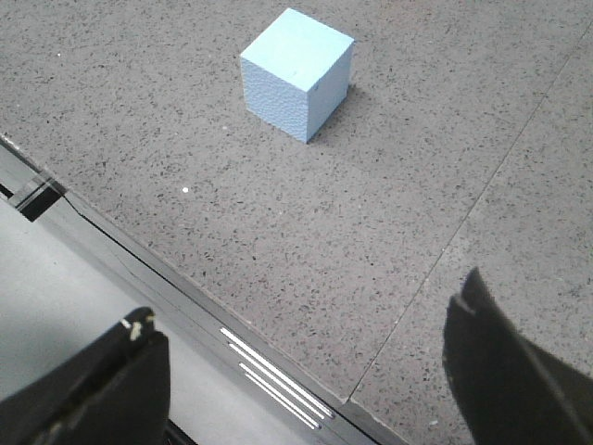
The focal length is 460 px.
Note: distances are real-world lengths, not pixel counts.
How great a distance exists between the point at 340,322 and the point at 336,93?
0.174m

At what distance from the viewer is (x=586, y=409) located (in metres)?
0.068

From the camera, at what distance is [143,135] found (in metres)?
0.361

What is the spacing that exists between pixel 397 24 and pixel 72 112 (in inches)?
11.55

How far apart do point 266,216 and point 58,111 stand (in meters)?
0.193

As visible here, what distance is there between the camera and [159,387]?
110mm

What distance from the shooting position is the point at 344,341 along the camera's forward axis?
28.9 cm

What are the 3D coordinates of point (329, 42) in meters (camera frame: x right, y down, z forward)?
(0.026, -0.121, 0.327)

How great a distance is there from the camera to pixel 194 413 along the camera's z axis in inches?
42.33

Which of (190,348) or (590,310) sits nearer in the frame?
(590,310)

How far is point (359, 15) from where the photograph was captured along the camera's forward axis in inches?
16.90

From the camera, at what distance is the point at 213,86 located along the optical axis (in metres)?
0.385

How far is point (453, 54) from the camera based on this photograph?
1.337 feet

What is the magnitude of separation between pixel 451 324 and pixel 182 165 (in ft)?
0.903

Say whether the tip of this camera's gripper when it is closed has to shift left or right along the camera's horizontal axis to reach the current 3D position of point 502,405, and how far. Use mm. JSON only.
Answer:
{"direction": "right", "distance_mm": 36}

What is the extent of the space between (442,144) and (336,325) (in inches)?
6.67

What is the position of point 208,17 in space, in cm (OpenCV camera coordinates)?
(-7.9, -18.0, 42.4)

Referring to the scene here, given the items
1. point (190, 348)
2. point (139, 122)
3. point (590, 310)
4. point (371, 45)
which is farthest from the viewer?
point (190, 348)

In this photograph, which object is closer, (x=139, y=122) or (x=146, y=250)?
(x=146, y=250)

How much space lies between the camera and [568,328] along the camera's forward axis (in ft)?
0.967

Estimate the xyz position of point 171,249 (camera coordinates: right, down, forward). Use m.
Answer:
(-0.084, 0.026, 0.316)

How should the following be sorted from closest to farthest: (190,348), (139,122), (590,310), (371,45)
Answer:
(590,310)
(139,122)
(371,45)
(190,348)

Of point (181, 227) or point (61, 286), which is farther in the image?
point (61, 286)

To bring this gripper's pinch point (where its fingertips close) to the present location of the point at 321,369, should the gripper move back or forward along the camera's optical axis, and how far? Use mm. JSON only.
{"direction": "forward", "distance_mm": 164}

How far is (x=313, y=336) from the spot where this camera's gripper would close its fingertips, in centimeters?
18.0

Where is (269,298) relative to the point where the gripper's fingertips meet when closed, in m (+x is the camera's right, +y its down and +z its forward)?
(-0.019, 0.025, 0.185)

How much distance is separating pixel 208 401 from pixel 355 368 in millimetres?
910
